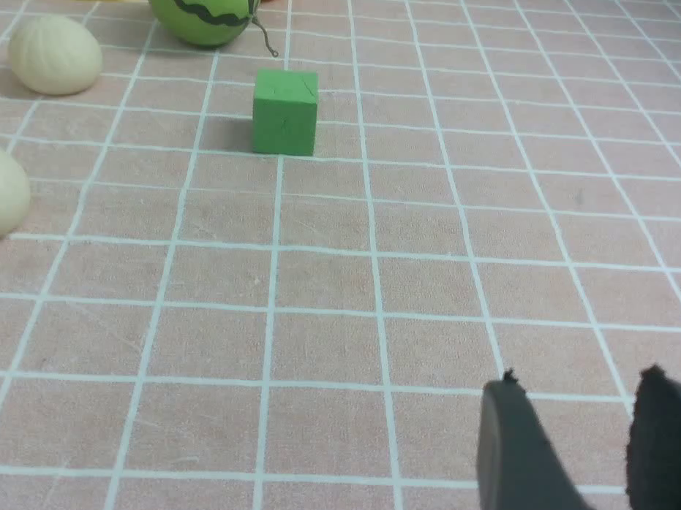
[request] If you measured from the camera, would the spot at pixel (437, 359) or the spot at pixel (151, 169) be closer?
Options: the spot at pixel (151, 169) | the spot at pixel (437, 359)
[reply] the spot at pixel (437, 359)
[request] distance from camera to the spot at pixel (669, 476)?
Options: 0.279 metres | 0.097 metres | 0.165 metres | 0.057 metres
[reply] 0.097 metres
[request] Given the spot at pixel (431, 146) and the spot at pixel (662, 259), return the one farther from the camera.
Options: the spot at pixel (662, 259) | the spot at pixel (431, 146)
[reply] the spot at pixel (431, 146)
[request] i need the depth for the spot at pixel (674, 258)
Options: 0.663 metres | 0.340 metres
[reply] 0.340 metres
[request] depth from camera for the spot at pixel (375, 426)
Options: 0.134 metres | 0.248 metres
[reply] 0.248 metres
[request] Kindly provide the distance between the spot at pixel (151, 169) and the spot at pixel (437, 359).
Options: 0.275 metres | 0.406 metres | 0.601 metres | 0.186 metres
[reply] 0.186 metres
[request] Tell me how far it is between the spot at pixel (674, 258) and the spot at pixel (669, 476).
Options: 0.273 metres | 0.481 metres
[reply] 0.273 metres
